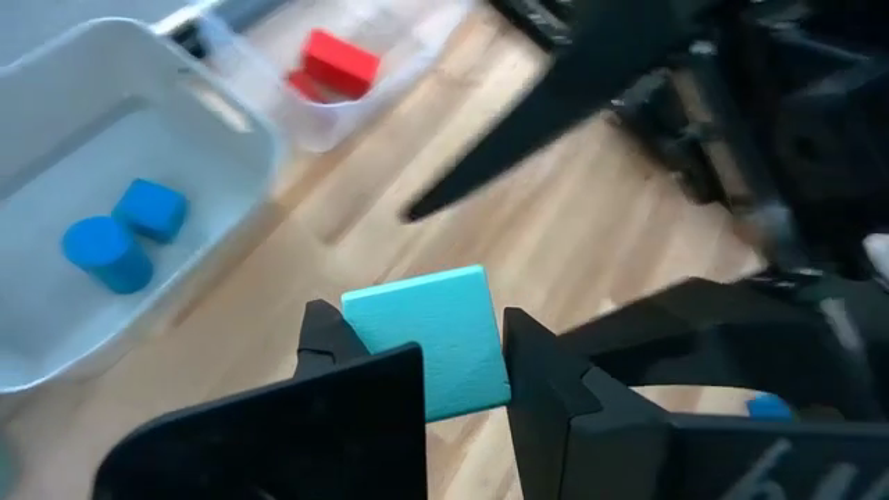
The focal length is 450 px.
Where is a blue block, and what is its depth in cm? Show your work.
Position in the image: (431, 310)
Edge pixels: (411, 278), (442, 418)
Apparent span = √((442 − 411)² + (418 − 278)²) = 143 px
Physical span ≈ 2.9 cm
Distance = focal length × physical span ÷ apparent span = 450 × 2.9 ÷ 143 = 9.1 cm
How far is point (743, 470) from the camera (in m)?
0.039
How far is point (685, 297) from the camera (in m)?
0.119
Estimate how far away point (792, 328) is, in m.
0.111
